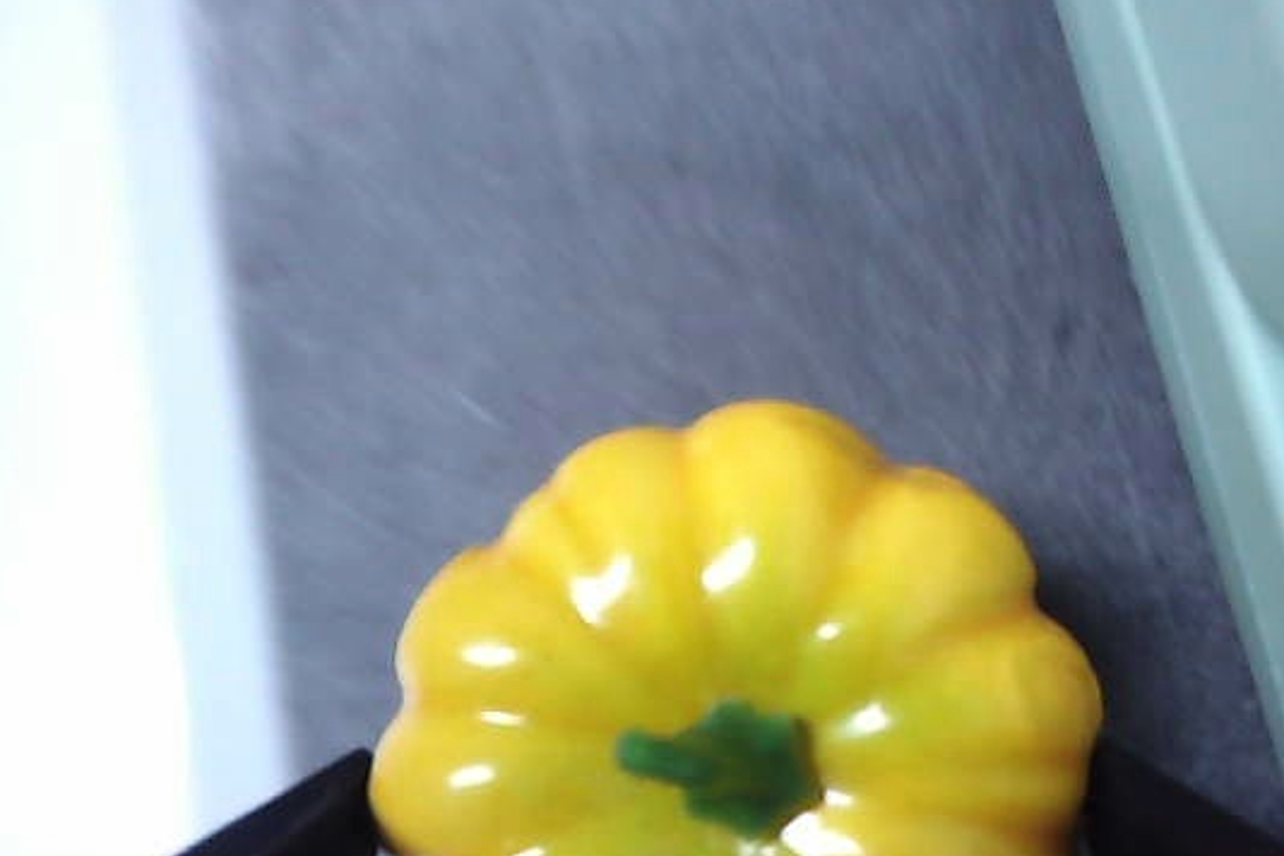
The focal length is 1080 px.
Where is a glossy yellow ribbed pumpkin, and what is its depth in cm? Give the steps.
Location: (736, 765)
Edge pixels: (399, 714), (1079, 798)
Apparent size = √((1079 - 399)² + (798 - 714)²) = 685 px
Real size ≈ 6.6 cm
Distance from the camera = focal length · real size / apparent size = 1080 · 6.6 / 685 = 10.4 cm
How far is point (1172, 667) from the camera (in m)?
0.167
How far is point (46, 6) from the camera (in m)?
0.222
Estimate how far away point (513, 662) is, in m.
0.102
